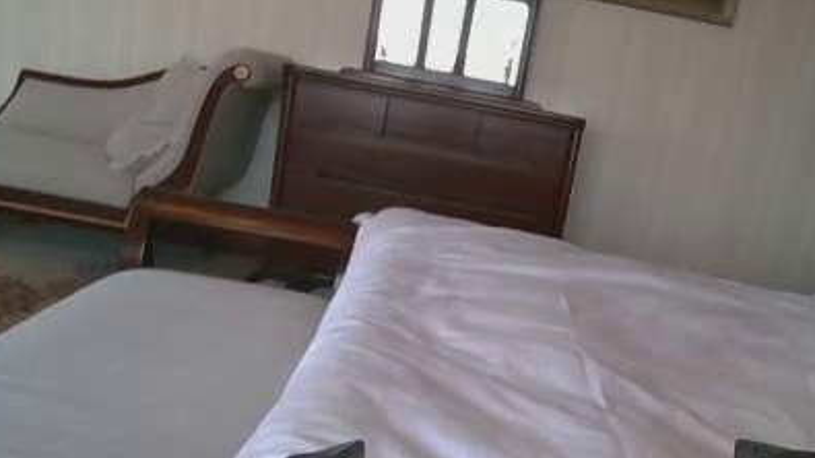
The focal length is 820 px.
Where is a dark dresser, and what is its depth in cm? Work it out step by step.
Position in the image: (368, 141)
Edge pixels: (279, 137), (574, 170)
Size in the image = sqrt((574 - 279)^2 + (170 - 137)^2) = 297 px
Actual size ≈ 113.0 cm
Depth = focal length * actual size / size in the image = 820 * 113.0 / 297 = 312.0 cm
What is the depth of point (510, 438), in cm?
69.9
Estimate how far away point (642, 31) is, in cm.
352.0
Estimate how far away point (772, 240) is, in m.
3.738
